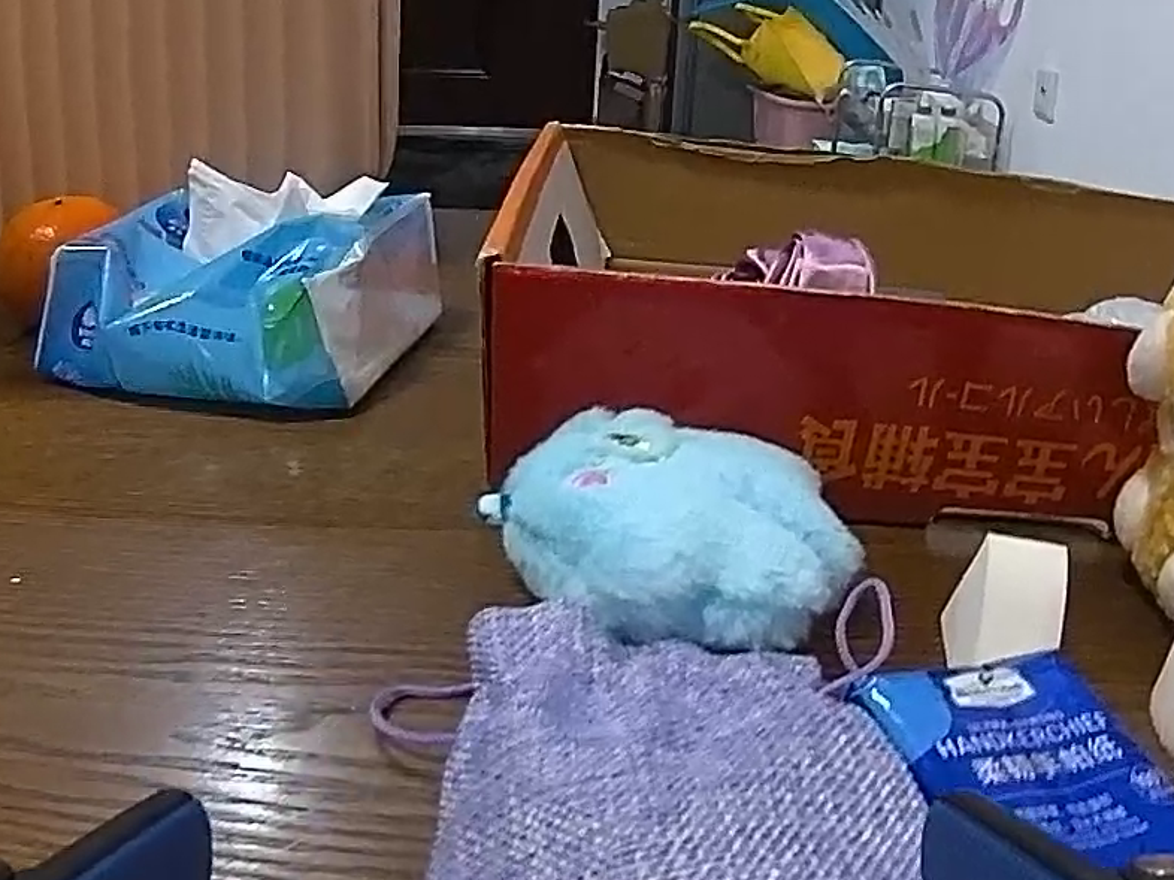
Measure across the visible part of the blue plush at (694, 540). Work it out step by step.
Actual span: about 8.5 cm
Opposite edges: (499, 488), (851, 582)
Span in the image = sqrt((851 - 499)^2 + (582 - 488)^2) = 364 px
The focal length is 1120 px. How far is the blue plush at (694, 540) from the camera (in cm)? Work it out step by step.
Depth = focal length * actual span / span in the image = 1120 * 8.5 / 364 = 26.2 cm
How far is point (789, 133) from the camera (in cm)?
258.1
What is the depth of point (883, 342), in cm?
29.2
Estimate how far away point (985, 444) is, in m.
0.305
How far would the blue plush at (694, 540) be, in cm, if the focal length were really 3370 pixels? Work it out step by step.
Depth = focal length * actual span / span in the image = 3370 * 8.5 / 364 = 78.7 cm
